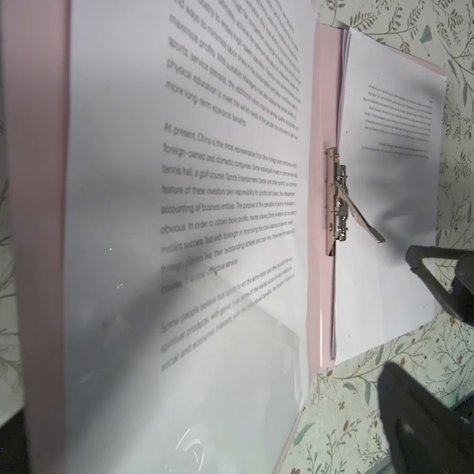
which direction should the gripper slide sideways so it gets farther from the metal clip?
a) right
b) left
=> b
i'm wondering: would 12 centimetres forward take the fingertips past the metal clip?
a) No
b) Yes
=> a
